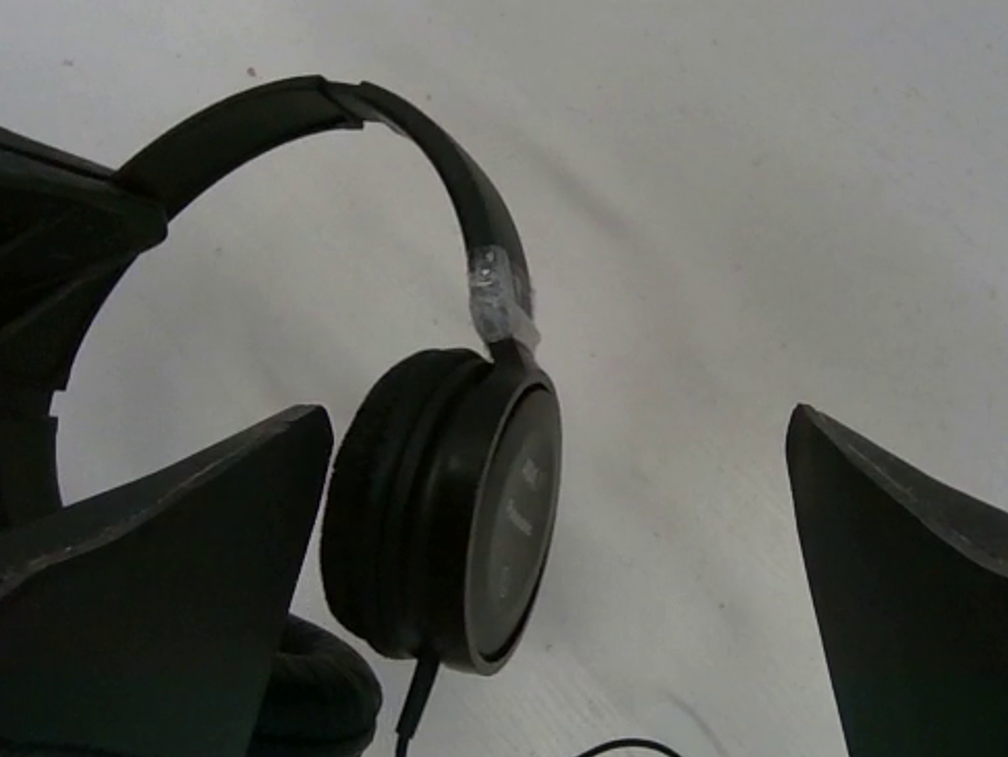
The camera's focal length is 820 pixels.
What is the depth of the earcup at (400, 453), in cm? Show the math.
Physical span ~ 6.1 cm
Edges: (352, 631), (429, 351)
Span in pixels = sqrt((429 - 352)**2 + (631 - 351)**2) = 290 px
Depth = focal length * physical span / span in pixels = 820 * 6.1 / 290 = 17.2 cm
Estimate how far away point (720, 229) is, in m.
0.370
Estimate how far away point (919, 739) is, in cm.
9.4
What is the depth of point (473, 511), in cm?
16.0
